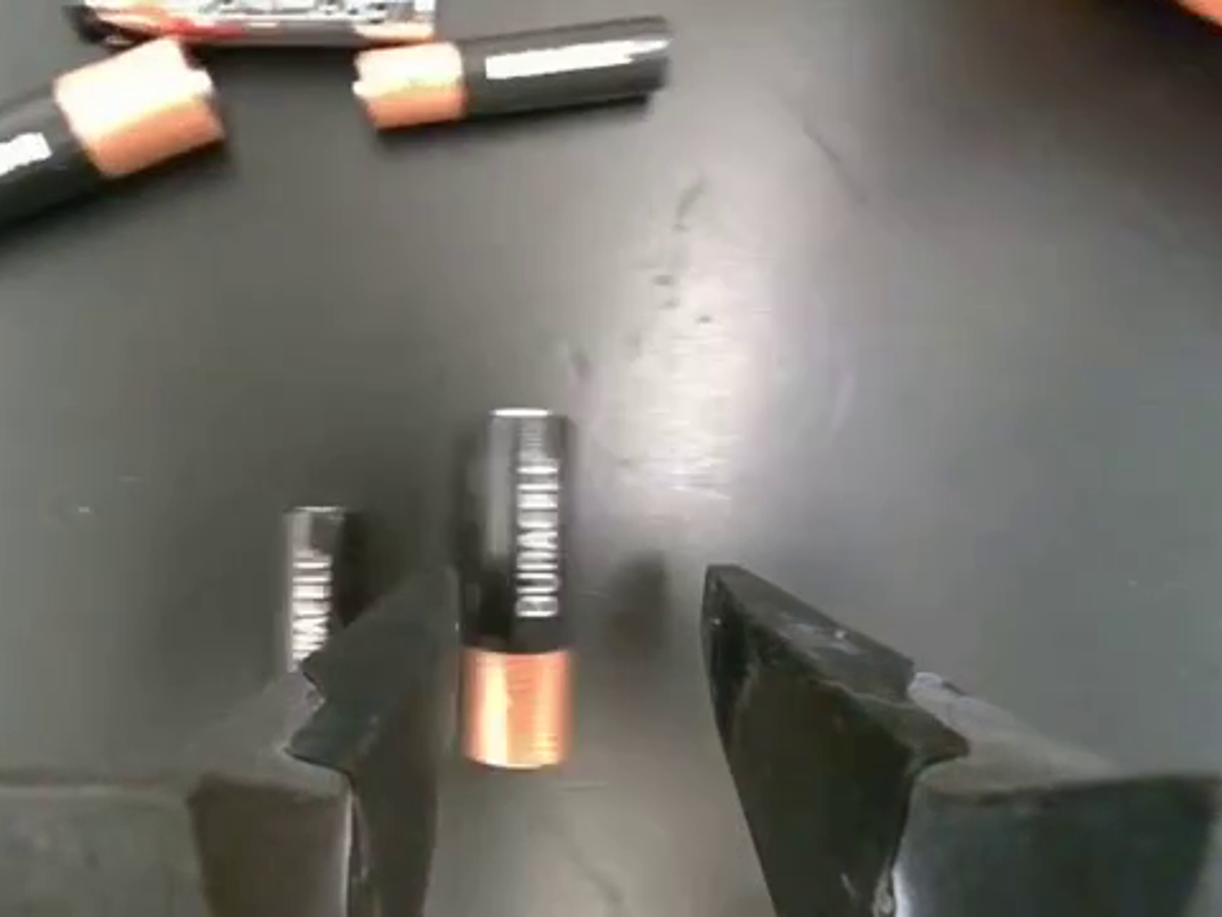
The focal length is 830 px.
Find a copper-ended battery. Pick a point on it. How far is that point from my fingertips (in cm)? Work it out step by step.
Where the fingertips would meet: pixel (572, 602), depth ≈ 10.9 cm
Copper-ended battery: pixel (518, 480), depth ≈ 11.0 cm
Ahead = object depth - fingertip depth = 11.0 - 10.9 = 0.1 cm
Right of the fingertips ≈ -0.7 cm
Down from the fingertips ≈ -1.6 cm
Straight-line distance = sqrt(ahead^2 + right^2 + down^2) = sqrt(0.1^2 + (-0.7)^2 + (-1.6)^2) = 1.7 cm
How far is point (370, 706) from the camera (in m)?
0.069
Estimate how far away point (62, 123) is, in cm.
10.6
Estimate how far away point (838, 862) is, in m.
0.073
